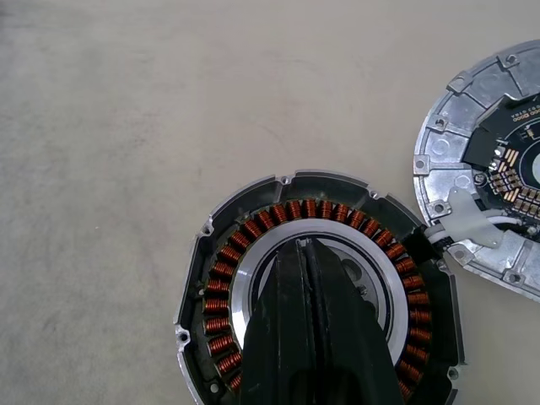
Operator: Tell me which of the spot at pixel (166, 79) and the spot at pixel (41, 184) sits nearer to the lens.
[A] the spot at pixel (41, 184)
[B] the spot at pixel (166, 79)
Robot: A
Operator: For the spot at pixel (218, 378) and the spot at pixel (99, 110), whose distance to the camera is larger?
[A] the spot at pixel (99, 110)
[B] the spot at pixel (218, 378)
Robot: A
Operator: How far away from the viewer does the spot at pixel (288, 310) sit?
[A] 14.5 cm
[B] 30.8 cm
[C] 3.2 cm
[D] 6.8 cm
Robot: D
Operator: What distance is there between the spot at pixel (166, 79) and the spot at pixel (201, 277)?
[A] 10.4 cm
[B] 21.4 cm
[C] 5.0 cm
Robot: A
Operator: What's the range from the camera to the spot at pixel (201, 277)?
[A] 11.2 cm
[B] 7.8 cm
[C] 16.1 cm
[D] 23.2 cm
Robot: A
